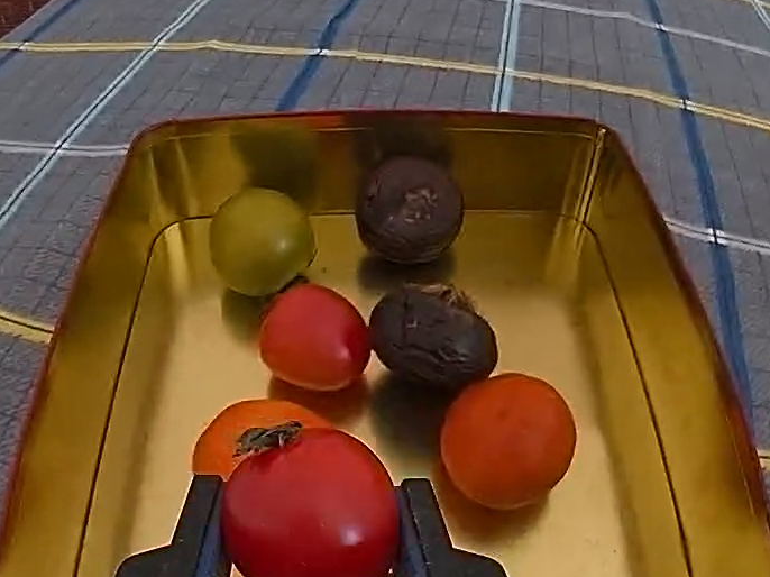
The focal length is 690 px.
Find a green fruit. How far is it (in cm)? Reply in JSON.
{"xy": [260, 239], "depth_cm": 22.9}
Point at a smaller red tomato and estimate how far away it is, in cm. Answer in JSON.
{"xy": [313, 335], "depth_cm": 20.5}
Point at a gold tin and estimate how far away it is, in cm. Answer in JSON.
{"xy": [687, 366], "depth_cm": 17.7}
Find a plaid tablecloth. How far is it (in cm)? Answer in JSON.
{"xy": [418, 7], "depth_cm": 41.0}
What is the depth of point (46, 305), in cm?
25.4
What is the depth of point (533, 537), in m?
0.184
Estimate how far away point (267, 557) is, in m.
0.098
